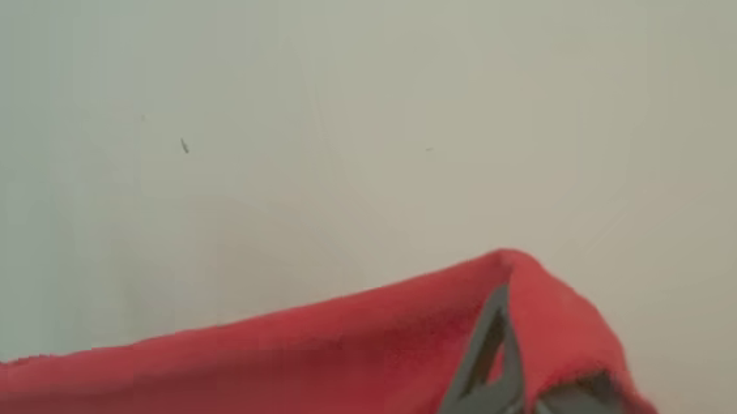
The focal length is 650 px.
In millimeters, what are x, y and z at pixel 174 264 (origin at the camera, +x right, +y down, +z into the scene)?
(-117, 36, 446)

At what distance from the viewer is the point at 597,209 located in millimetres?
264

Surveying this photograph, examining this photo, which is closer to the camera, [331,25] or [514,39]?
[514,39]

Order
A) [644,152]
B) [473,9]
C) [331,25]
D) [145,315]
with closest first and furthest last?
[644,152]
[473,9]
[331,25]
[145,315]

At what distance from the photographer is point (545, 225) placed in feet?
0.923

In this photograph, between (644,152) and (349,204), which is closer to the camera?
(644,152)

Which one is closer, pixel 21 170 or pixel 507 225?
pixel 507 225

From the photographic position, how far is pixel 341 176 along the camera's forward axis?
1.129ft

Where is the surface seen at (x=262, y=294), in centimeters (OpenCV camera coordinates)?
(-6.0, 5.2, 40.7)

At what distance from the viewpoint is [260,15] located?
0.344 meters

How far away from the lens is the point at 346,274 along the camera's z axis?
0.363m

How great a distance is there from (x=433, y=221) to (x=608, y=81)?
112 millimetres

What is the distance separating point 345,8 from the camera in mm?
313

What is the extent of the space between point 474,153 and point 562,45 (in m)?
0.064

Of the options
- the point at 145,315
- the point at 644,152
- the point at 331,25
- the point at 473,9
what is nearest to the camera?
the point at 644,152

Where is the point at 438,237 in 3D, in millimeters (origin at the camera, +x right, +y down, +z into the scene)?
(34, 14, 319)

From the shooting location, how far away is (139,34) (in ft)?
1.313

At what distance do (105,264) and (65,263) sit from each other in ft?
0.149

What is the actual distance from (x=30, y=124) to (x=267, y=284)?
206mm

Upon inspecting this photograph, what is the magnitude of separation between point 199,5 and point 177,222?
0.436ft

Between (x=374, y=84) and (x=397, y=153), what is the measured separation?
1.34 inches

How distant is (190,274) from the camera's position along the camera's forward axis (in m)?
0.440

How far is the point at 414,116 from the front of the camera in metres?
0.307
